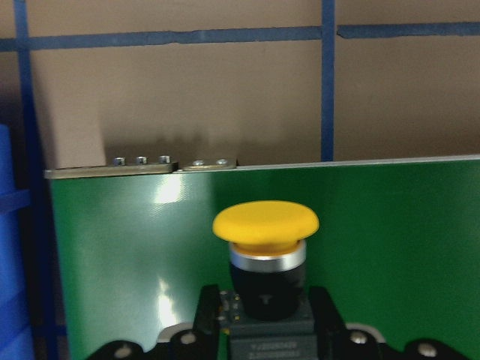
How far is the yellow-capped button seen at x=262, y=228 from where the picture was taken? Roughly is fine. Roughly 14 centimetres
